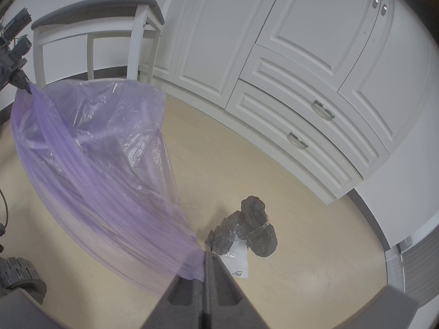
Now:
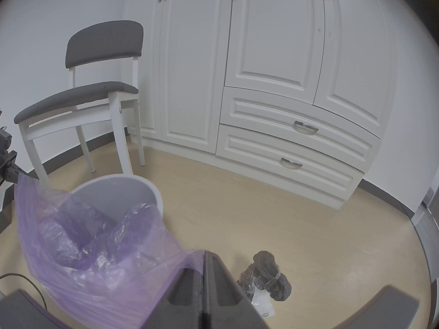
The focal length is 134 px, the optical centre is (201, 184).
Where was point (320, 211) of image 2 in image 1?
[310, 198]
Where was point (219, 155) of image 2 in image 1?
[228, 111]
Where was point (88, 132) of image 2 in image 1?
[97, 62]
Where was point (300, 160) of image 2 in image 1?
[308, 141]
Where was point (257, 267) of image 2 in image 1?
[244, 212]
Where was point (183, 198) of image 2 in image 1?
[180, 139]
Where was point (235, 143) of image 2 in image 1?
[248, 103]
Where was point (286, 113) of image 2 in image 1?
[309, 89]
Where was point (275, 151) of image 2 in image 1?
[286, 123]
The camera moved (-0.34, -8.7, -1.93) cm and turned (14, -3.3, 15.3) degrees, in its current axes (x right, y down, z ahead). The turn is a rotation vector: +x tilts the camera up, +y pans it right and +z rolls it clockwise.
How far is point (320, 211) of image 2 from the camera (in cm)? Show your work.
Match in image 1: (310, 198)
Lens distortion: too large to triangulate
Depth ≈ 55.0 cm
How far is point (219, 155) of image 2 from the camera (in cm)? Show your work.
Match in image 1: (228, 111)
Lens distortion: too large to triangulate
Depth ≈ 75.4 cm
